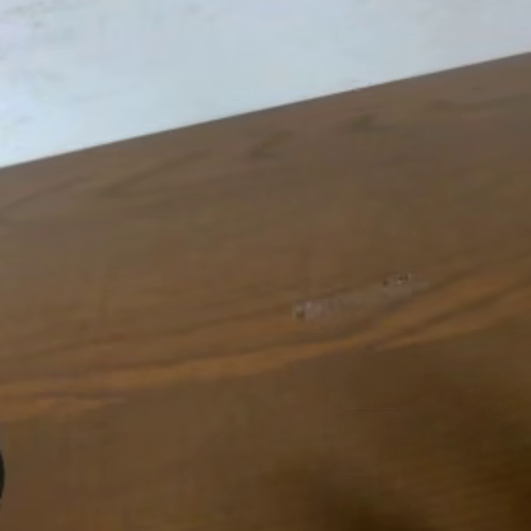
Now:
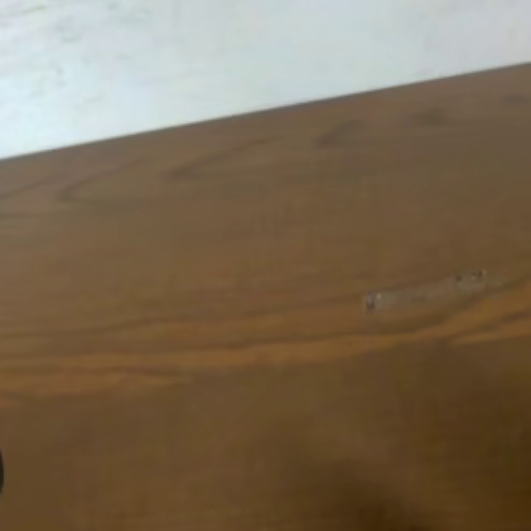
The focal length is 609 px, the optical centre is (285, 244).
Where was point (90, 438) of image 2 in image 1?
[20, 467]
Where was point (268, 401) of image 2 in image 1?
[200, 416]
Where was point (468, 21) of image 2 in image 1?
[392, 31]
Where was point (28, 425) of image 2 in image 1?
out of view
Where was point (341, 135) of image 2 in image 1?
[273, 146]
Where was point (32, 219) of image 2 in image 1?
out of view
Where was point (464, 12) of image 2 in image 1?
[387, 22]
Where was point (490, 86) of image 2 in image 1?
[416, 93]
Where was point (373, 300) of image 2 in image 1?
[303, 309]
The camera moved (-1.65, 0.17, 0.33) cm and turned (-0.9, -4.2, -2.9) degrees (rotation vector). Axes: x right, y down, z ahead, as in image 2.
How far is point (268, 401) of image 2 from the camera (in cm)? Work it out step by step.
In image 1: (200, 416)
Lens distortion: small
Corrected for the turn = (200, 416) rotated by (0.9, 4.2, 2.9) degrees = (237, 401)
Shift in x = 237 − 268 = -31 px
Pixels from centre = 237 − 285 = -48 px
Depth = (focal length × move right − pixels from centre × move ahead) ÷ shift = (609 × (-1.65) − (-48) × 0.33) ÷ (-31) = (-1004.85 − (-15.84)) ÷ (-31) = -989.01 ÷ (-31) = 31.9 cm
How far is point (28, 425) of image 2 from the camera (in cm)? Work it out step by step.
In image 1: out of view, so can't triangulate
Estimated depth ≈ 33.5 cm
